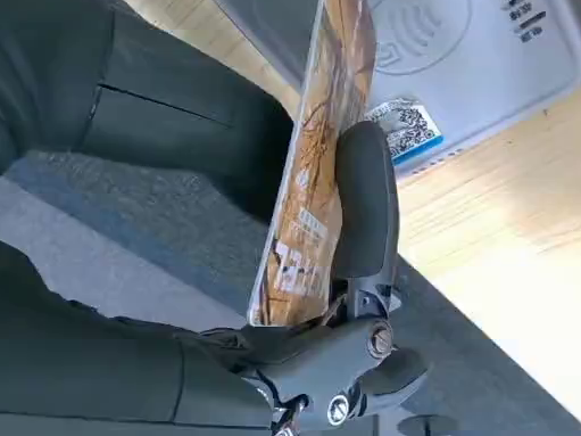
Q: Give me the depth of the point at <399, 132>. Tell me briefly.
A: 6.6 inches, roughly.
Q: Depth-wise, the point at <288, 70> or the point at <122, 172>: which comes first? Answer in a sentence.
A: Pretty sure it's the point at <288, 70>.
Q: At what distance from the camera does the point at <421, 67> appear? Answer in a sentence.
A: I'd say 5.9 inches.
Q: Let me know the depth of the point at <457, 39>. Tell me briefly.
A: About 5.6 inches.
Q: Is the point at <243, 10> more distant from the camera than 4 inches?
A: Yes
